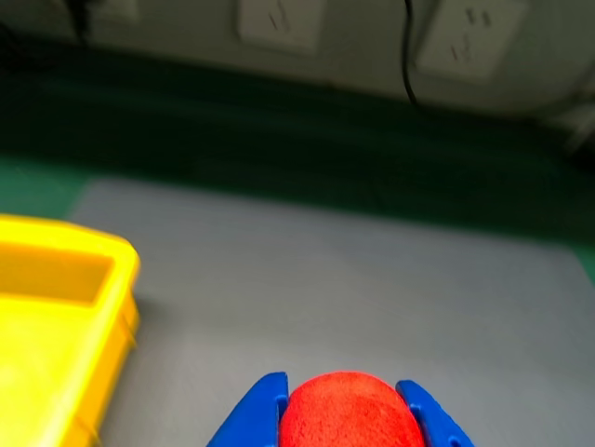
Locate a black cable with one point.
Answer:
[406,47]

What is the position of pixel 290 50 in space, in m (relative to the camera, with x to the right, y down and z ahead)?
(-0.007, -0.220, 0.402)

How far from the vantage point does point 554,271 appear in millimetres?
275

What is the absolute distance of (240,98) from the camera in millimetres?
422

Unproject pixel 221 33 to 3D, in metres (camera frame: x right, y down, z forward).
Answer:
(-0.089, -0.234, 0.389)

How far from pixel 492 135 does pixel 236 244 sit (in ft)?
1.23

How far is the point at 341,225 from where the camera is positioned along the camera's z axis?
11.46 inches

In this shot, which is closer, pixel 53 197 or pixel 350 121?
pixel 53 197

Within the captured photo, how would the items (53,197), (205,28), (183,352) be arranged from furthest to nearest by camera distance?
(205,28) > (53,197) > (183,352)

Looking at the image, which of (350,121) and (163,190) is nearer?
(163,190)

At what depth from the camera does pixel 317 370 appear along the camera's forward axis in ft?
0.67

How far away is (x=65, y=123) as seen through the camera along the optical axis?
0.35m

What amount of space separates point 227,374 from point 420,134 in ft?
1.19

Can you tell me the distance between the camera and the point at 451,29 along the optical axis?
0.38 meters

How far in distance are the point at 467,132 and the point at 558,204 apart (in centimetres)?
14.3

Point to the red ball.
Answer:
(351, 413)

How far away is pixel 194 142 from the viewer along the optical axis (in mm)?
358

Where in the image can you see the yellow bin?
(65,317)

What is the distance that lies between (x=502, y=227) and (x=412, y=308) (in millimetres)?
142

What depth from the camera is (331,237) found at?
0.28m
